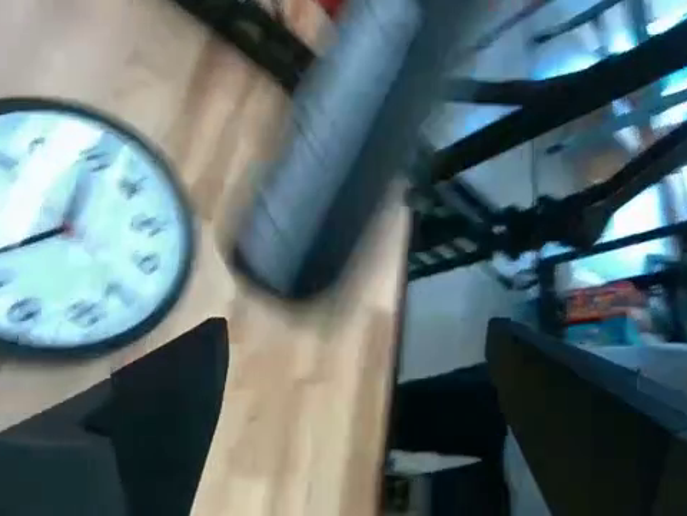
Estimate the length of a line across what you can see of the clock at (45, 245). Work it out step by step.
Actual size ≈ 19.6 cm
Endpoints: (45, 101), (45, 351)
Size in pixels = 351 - 101 = 250 px
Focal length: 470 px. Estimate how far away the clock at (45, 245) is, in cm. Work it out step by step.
Distance = focal length × actual size / size in pixels = 470 × 19.6 / 250 = 36.8 cm
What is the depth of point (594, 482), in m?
0.07
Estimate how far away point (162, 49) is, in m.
0.50
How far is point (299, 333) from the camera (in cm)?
53.4
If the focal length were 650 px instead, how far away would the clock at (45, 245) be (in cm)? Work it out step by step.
Distance = focal length × actual size / size in pixels = 650 × 19.6 / 250 = 51.0 cm
